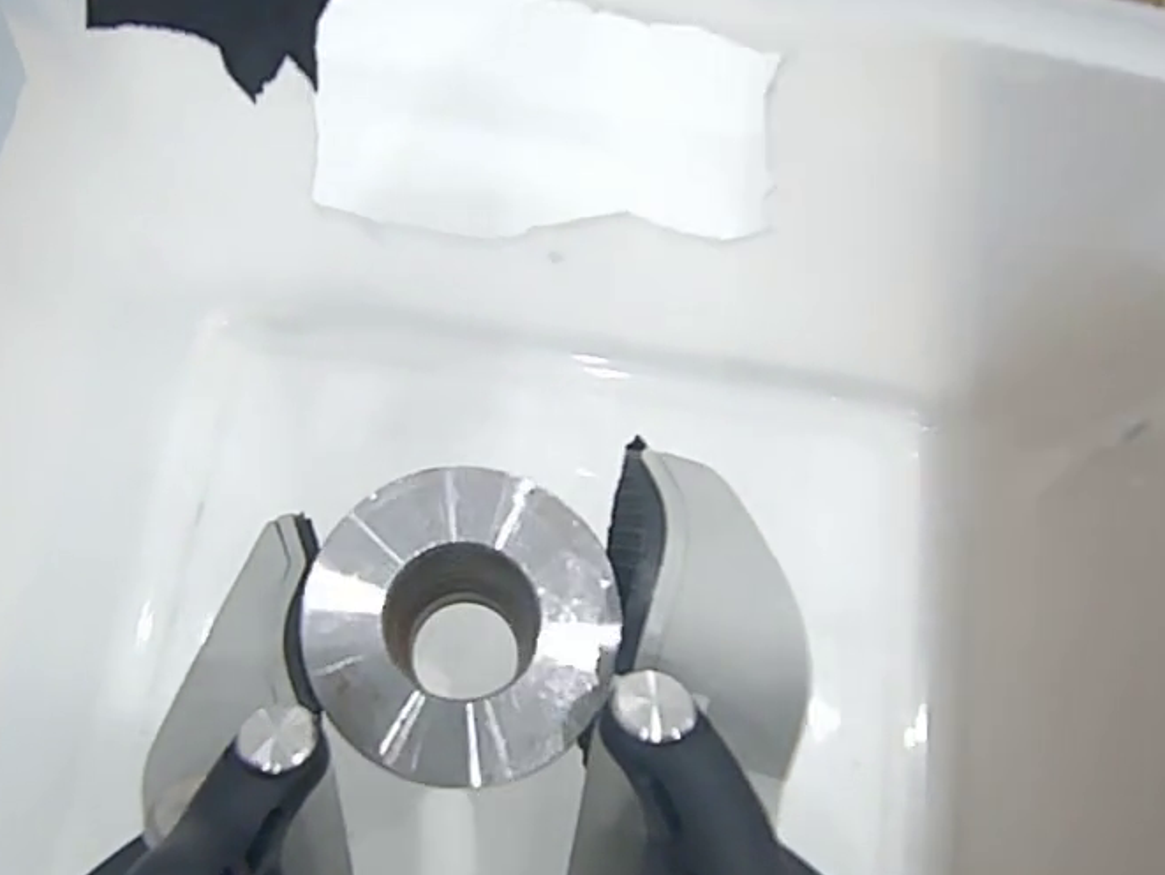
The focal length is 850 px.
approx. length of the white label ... 7.0 cm
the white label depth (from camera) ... 13.6 cm
